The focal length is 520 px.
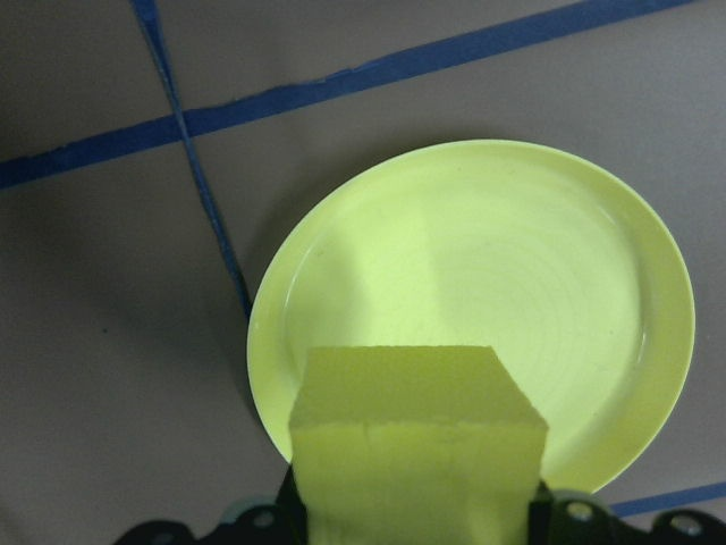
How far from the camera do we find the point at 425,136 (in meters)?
0.21

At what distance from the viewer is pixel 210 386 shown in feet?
0.84

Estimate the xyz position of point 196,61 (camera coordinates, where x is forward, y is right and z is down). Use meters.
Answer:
(0.203, -0.066, -0.081)

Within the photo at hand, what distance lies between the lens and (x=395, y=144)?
0.22 meters

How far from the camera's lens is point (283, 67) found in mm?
204

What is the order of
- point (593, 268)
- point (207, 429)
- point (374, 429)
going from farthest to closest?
1. point (207, 429)
2. point (593, 268)
3. point (374, 429)

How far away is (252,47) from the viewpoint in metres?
0.20

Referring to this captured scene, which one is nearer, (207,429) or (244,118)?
(244,118)

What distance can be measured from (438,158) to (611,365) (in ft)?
0.44

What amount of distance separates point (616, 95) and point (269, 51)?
13.9 centimetres

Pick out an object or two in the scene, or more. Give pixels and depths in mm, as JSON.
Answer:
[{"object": "yellow plate", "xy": [566, 274], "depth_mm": 235}, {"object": "brown paper table", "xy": [103, 341], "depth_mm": 245}, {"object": "yellow block", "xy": [415, 447], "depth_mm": 111}]

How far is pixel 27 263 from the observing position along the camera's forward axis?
0.23 m

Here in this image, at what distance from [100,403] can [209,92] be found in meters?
0.16

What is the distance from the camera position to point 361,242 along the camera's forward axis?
0.748ft

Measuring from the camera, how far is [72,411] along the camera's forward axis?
258 millimetres

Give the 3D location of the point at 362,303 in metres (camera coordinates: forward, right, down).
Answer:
(0.239, -0.002, 0.015)

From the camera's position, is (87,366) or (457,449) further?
(87,366)

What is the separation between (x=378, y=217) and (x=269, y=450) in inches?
5.30
